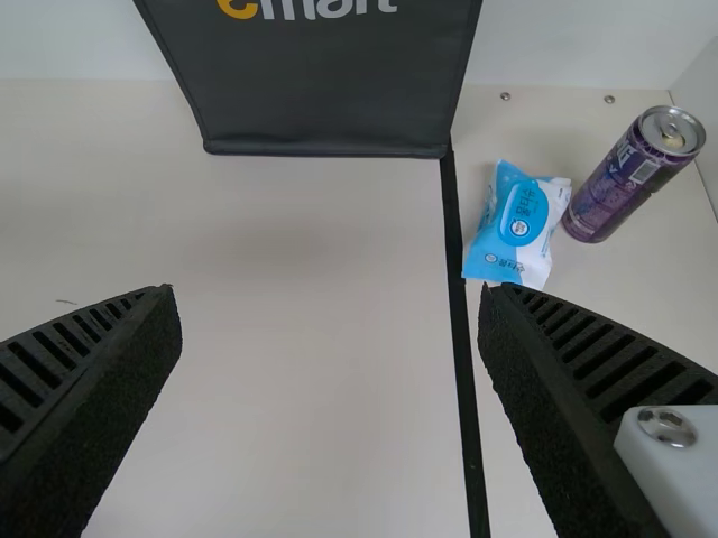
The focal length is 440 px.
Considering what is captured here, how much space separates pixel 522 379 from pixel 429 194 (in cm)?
44.6

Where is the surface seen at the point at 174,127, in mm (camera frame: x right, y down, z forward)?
(-235, -179, 555)

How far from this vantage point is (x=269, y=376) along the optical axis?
0.425m

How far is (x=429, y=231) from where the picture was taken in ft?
1.627

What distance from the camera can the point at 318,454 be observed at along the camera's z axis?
395mm

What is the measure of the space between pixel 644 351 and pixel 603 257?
0.462 meters

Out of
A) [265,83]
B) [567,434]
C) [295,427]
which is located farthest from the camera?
[265,83]

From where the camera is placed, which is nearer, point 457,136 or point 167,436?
point 167,436

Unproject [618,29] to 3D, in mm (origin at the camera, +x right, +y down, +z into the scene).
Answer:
(309, -286, 521)

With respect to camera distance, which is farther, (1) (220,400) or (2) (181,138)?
(2) (181,138)

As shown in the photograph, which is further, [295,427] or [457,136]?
[457,136]

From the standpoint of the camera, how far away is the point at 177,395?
415 millimetres

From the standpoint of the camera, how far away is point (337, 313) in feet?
1.485

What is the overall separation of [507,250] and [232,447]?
0.319 meters

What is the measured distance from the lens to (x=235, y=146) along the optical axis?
527 mm

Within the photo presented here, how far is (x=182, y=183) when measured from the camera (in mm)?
519

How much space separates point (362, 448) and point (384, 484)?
35 millimetres

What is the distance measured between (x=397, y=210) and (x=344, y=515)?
313mm

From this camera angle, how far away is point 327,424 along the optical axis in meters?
0.406

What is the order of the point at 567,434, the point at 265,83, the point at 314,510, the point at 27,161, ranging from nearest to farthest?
the point at 567,434
the point at 314,510
the point at 265,83
the point at 27,161

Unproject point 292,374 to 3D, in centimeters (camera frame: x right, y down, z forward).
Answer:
(-6.5, 10.3, 42.6)

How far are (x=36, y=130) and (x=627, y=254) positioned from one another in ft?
2.387

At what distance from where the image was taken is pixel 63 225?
0.493m
